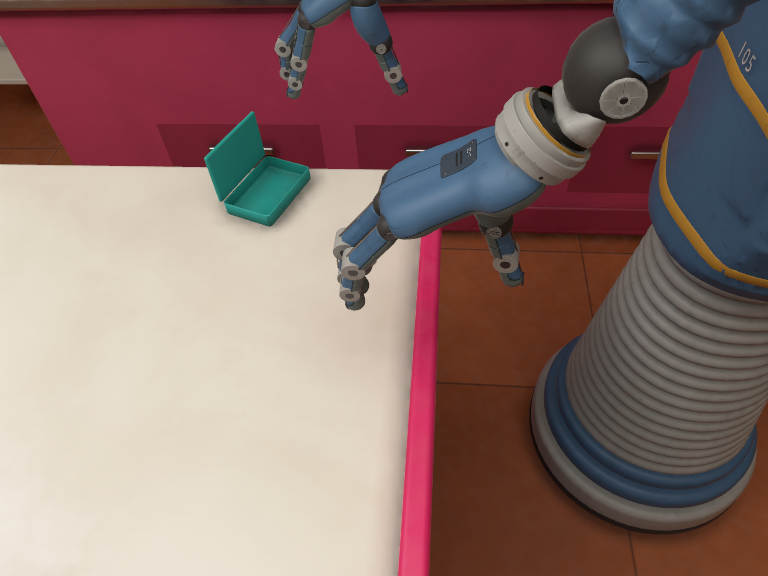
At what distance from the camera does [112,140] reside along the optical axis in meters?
2.15

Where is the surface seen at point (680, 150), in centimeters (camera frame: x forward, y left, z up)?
(104.8, -52.2, 24.2)

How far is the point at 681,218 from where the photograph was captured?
1019mm

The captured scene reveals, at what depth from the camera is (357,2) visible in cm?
88.8

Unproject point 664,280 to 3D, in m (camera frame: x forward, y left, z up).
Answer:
(1.159, -0.547, 0.015)

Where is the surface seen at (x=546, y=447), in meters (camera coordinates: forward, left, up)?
(1.645, -0.450, -0.441)

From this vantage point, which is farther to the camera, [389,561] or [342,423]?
[342,423]

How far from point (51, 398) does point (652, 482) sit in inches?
51.85

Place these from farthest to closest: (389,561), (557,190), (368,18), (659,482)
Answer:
(557,190) > (659,482) > (368,18) > (389,561)

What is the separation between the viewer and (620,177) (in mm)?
2081

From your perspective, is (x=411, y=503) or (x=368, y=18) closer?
(x=411, y=503)

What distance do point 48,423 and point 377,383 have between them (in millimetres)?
469

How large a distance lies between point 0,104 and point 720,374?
11.655ft

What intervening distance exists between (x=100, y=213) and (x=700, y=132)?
1076 millimetres

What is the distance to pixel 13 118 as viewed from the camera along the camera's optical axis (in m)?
3.08

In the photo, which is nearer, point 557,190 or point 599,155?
point 599,155

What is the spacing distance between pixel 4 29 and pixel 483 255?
1.76 meters

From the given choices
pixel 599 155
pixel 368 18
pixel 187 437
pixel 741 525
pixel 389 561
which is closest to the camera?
pixel 389 561

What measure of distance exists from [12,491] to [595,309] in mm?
1811

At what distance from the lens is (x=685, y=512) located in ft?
4.92

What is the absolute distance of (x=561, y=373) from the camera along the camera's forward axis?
1.65 meters

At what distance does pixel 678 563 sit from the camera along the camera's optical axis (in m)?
1.55

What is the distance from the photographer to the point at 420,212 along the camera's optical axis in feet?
1.85
